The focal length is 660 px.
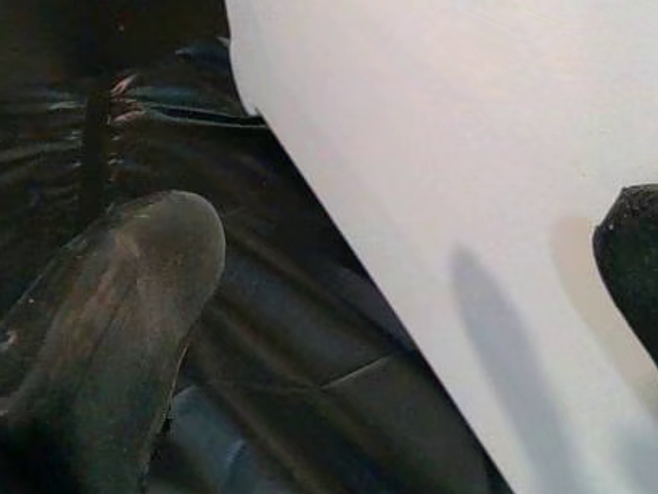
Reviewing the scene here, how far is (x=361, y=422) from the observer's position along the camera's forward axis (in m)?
0.251

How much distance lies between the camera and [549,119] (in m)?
0.125

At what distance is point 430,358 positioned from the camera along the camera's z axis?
253 mm

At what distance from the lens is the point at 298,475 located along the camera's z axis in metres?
0.238

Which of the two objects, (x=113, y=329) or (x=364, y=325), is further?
(x=364, y=325)

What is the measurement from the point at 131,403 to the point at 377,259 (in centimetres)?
21.1

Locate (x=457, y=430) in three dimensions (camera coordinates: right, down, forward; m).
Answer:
(0.049, 0.069, 0.247)

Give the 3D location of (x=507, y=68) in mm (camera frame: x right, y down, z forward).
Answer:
(38, -38, 134)

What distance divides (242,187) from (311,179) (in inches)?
2.28

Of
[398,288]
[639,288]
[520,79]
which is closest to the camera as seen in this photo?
[639,288]

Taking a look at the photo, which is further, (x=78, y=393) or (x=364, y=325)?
(x=364, y=325)

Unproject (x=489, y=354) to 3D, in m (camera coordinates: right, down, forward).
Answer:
(0.050, 0.034, 0.202)

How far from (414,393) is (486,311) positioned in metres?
0.077

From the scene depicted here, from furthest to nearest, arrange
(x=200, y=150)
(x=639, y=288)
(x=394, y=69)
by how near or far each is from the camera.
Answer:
1. (x=200, y=150)
2. (x=394, y=69)
3. (x=639, y=288)

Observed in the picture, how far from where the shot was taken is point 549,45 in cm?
11.7

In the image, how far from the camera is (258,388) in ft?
0.877

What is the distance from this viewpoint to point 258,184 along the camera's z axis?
0.370m

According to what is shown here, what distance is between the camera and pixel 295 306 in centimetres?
29.9

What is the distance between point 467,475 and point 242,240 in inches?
6.46

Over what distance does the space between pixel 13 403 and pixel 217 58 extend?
440 mm

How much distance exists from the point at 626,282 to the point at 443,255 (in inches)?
4.66

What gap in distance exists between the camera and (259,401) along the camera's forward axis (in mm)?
263
